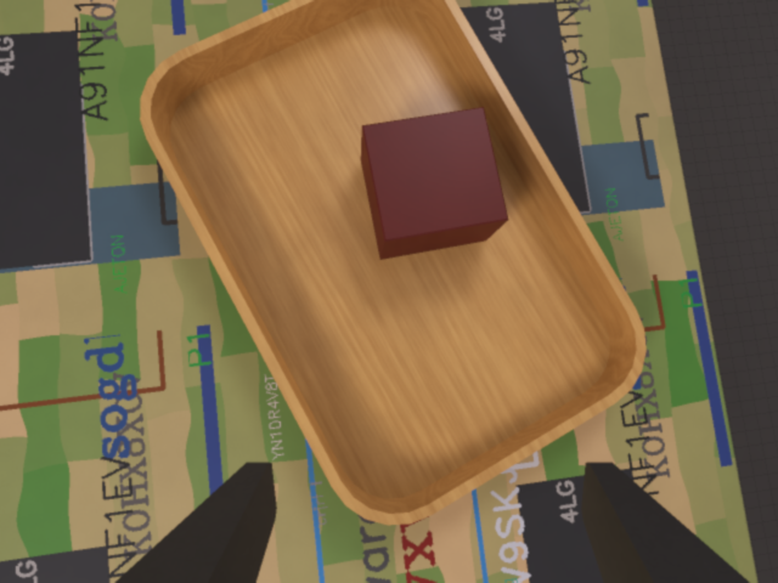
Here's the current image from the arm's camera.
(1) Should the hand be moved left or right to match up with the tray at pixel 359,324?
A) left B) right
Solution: A)
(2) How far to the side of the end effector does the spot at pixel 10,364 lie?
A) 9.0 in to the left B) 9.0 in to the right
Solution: A)
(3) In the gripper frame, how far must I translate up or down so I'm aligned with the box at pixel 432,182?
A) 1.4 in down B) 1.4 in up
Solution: B)
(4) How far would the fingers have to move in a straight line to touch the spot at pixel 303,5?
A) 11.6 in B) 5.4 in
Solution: A)
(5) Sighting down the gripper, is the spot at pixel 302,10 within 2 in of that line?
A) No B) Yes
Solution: A)
